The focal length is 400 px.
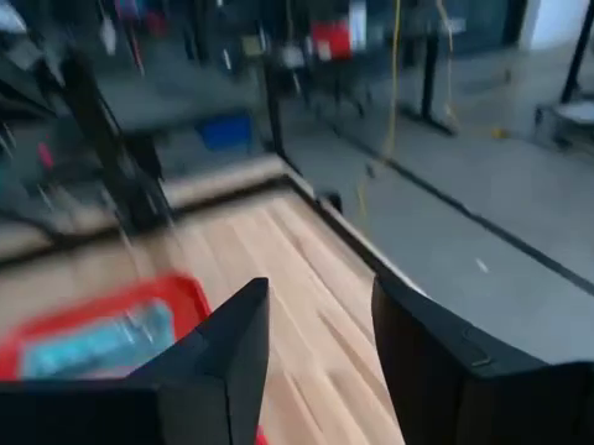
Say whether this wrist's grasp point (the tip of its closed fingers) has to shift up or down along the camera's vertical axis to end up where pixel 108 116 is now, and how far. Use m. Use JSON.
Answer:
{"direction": "up", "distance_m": 0.216}

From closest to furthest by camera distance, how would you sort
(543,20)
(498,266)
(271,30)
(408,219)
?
1. (498,266)
2. (408,219)
3. (271,30)
4. (543,20)

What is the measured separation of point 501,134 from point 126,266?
318.2cm

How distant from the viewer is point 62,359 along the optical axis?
621 mm

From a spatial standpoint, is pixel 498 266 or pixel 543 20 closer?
pixel 498 266

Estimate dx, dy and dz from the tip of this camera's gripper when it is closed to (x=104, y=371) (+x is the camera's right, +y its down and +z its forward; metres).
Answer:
(-0.300, 0.209, 0.488)

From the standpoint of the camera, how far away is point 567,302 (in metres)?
1.743

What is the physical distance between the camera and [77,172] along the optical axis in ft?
3.616

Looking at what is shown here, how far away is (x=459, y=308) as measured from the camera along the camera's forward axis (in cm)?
176.1

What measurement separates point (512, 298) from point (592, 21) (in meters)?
2.615

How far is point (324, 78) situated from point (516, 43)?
8.897ft

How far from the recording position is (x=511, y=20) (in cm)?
469.6

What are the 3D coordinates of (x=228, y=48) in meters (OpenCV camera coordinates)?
(-0.471, -1.186, 2.716)

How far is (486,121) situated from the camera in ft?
11.170

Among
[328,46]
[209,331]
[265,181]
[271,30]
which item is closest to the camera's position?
[209,331]

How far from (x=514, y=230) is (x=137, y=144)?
6.372ft

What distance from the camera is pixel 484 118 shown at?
3.460m

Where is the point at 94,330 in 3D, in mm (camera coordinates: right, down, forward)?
(-344, 184, 665)

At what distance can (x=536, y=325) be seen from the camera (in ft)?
5.436

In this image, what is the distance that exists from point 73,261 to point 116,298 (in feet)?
0.671

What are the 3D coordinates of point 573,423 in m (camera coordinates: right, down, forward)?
(0.028, 0.020, 0.042)

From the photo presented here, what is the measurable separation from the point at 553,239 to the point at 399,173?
102.7cm

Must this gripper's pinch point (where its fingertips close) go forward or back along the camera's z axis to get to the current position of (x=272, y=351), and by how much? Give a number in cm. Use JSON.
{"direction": "forward", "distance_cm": 51.0}

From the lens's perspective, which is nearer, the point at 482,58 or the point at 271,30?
the point at 271,30

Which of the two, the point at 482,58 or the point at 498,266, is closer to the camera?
the point at 498,266

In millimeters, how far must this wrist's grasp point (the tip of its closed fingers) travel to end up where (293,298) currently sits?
612

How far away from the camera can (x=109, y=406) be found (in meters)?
0.034
